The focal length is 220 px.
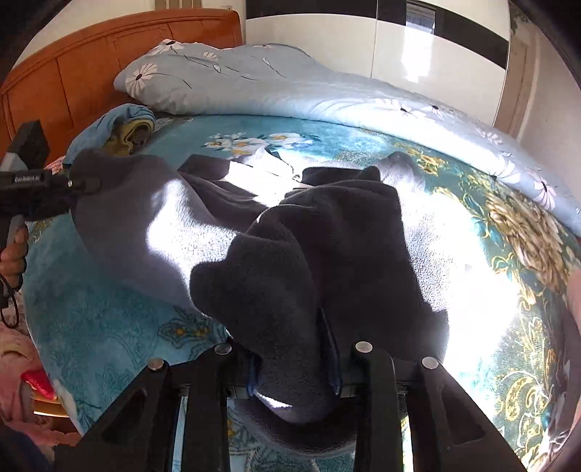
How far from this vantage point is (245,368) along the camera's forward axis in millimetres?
72

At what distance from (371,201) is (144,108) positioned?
2.078 ft

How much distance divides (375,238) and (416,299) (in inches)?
2.09

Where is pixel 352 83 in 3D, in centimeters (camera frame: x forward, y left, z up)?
(72.1, -26.3, 70.4)

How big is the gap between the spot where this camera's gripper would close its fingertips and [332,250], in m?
0.047

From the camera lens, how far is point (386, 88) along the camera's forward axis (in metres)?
0.777

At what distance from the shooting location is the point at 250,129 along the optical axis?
45.6cm

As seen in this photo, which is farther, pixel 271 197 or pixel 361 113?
pixel 361 113

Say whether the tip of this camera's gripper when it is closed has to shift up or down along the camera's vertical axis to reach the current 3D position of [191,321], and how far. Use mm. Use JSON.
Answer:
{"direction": "down", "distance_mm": 23}

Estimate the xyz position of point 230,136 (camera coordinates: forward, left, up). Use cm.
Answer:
(43.6, 13.2, 25.2)

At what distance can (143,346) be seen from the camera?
0.152 meters

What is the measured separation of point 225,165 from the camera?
0.274 metres

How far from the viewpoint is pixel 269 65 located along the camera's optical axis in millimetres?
801

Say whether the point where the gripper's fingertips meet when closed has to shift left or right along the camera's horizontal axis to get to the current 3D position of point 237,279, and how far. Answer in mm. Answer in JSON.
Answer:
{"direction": "left", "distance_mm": 25}

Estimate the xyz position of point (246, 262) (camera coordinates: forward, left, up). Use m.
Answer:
(0.103, 0.020, -0.006)

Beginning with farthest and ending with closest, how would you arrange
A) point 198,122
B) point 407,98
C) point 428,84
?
point 428,84 > point 407,98 > point 198,122

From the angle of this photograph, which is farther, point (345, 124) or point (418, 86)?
point (418, 86)

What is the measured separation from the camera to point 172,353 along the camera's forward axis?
149 millimetres

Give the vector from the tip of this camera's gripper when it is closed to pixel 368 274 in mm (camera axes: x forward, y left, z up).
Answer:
(13, -51, 21)

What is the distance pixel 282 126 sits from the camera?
1.510 feet

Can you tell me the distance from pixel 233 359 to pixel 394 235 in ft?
0.443

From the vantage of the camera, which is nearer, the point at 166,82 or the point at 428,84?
the point at 166,82

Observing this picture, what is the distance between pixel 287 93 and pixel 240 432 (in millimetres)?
667

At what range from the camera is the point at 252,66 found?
748 millimetres

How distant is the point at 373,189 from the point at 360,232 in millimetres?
49

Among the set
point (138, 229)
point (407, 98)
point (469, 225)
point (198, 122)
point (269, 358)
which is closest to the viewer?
point (269, 358)
